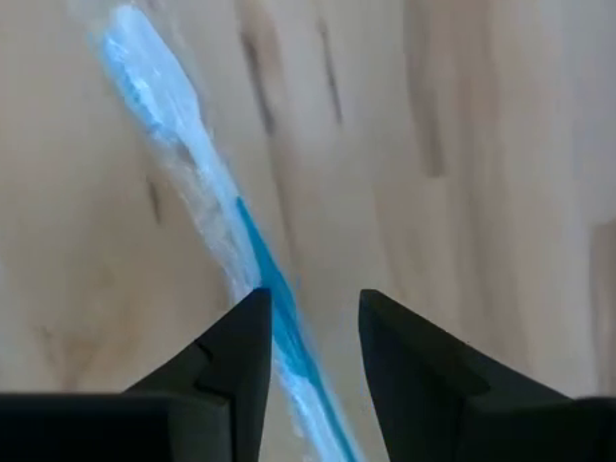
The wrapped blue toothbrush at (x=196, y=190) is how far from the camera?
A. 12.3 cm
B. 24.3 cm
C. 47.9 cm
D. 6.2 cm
A
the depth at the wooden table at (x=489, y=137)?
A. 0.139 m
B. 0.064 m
A
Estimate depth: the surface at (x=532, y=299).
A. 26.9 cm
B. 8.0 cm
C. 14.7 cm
C
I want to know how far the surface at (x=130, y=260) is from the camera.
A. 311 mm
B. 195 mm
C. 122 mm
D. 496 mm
C
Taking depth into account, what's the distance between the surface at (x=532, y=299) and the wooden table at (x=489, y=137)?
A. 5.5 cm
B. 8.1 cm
A
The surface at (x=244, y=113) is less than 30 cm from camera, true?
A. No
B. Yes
B
